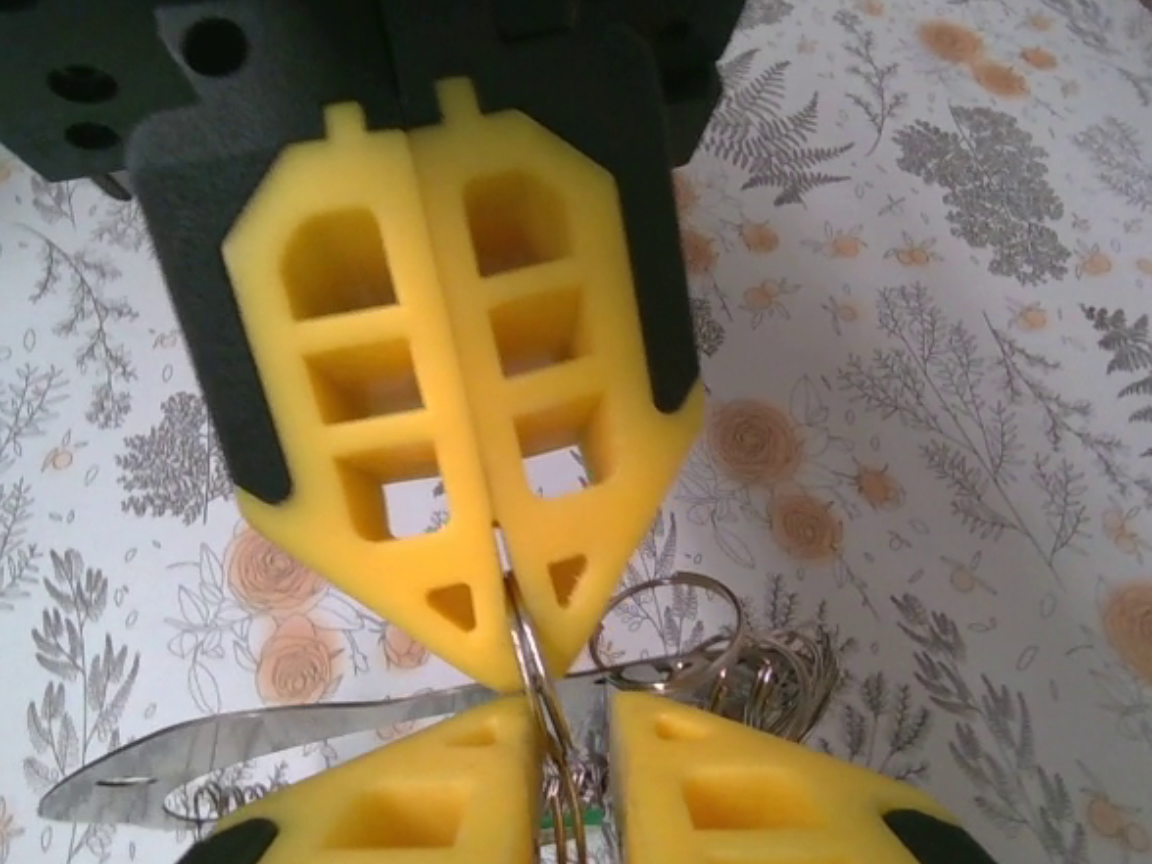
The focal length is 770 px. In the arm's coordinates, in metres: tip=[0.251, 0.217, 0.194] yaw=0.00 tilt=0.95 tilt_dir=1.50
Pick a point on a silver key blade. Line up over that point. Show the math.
Silver key blade: pixel (155, 759)
Spot straight below the gripper: (524, 816)
Offset right in the image: about -0.122 m
Offset up in the image: about 0.018 m
Image right, in the arm's axes = (cos(yaw), sin(yaw)) = (cos(0.00), sin(0.00)) = (1.000, 0.000)
Image up, in the arm's axes = (-sin(yaw), cos(yaw)) = (0.000, 1.000)
Move = offset right * image right + offset up * image up = -0.122 * (1.000, 0.000) + 0.018 * (0.000, 1.000) = (-0.122, 0.018) m
Target = tip + move = (0.251, 0.217) + (-0.122, 0.018) = (0.129, 0.235) m
Distance to move = sqrt((-0.122)^2 + 0.018^2) = 0.123 m
Lined up before the move (within 0.02 m)? 0.123 >= 0.02, so no
